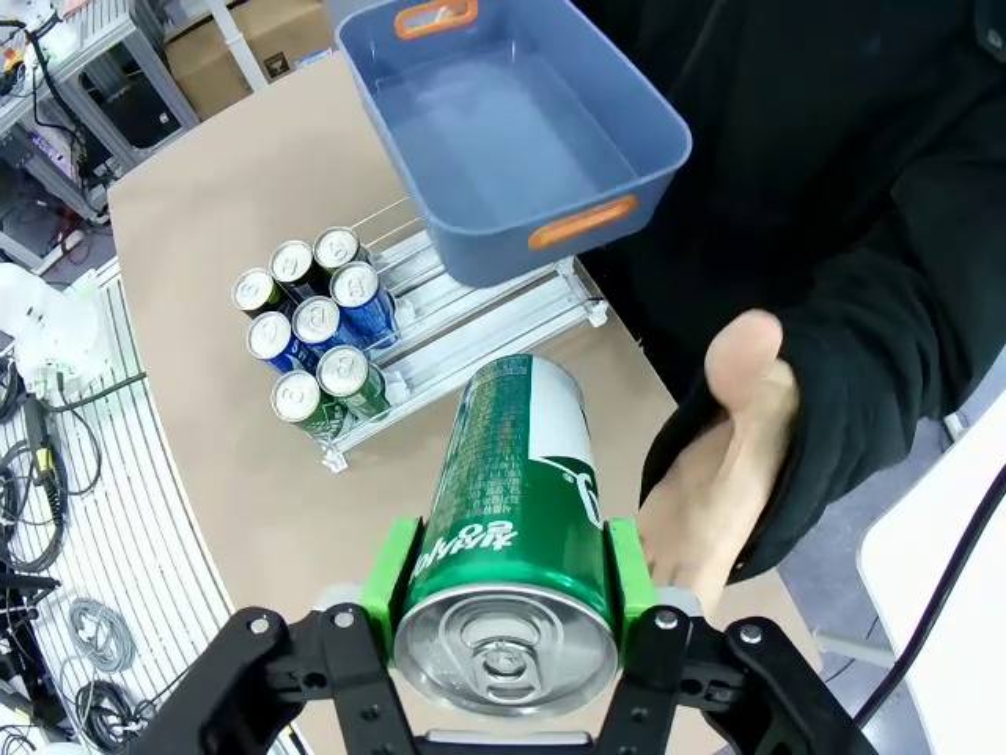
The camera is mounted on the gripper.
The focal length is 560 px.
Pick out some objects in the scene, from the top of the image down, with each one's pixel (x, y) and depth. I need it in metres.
- cardboard box: [283, 35]; 1.610 m
- blue plastic bin: [522, 139]; 0.463 m
- blue soda can: [357, 290]; 0.560 m
- black soda can: [255, 293]; 0.577 m
- blue soda can: [318, 321]; 0.549 m
- white can rack: [448, 329]; 0.690 m
- blue soda can: [271, 338]; 0.546 m
- coiled grey cable: [99, 634]; 0.721 m

